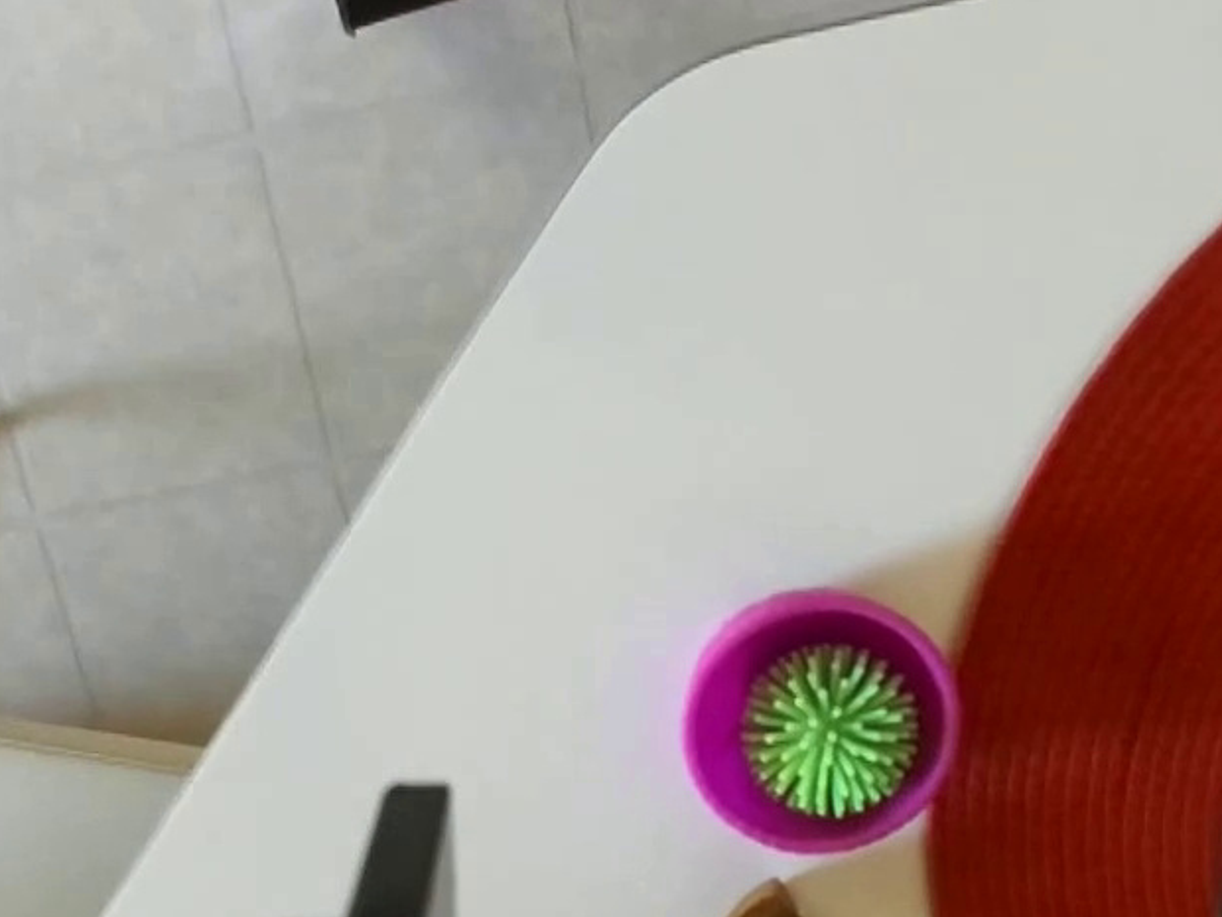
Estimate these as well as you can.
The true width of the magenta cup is 57 millimetres.
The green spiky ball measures 37 millimetres across.
